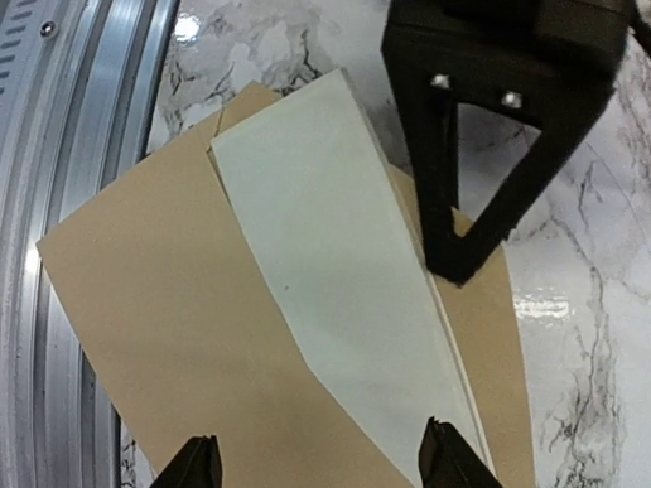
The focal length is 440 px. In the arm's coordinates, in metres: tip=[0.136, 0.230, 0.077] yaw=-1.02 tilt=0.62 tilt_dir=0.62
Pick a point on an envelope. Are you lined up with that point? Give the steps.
Envelope: pixel (129, 289)
Spot straight below the gripper: (316, 402)
Offset right in the picture ≈ -0.077 m
Offset up in the picture ≈ 0.043 m
Picture right, in the arm's axes = (cos(yaw), sin(yaw)) = (cos(-1.02), sin(-1.02)) = (0.523, -0.852)
Picture up, in the arm's axes = (-sin(yaw), cos(yaw)) = (0.852, 0.523)
Move = offset right · picture right + offset up · picture up = -0.077 · (0.523, -0.852) + 0.043 · (0.852, 0.523) = (-0.004, 0.088) m
Goal = tip + move = (0.136, 0.230) + (-0.004, 0.088) = (0.132, 0.318) m
Length of the move = √((-0.004)² + 0.088²) = 0.088 m
Lined up (within 0.02 m)? 0.088 ≥ 0.02, so no
